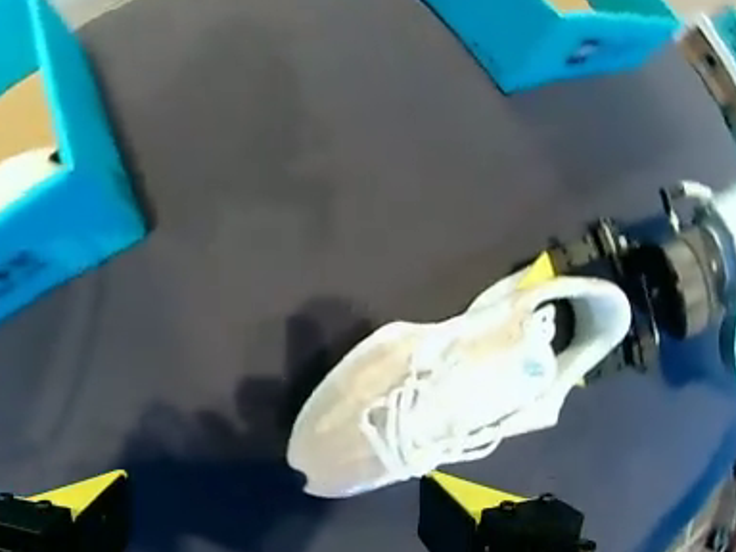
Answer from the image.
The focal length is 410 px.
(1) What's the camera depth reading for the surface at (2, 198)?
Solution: Approximately 231 mm.
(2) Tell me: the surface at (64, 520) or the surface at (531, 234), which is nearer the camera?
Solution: The surface at (64, 520).
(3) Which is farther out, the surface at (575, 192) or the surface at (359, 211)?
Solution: The surface at (575, 192).
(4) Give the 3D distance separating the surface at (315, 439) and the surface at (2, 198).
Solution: Approximately 325 mm.
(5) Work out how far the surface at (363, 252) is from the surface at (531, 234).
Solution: Approximately 179 mm.
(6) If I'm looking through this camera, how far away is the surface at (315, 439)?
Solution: Approximately 265 mm.
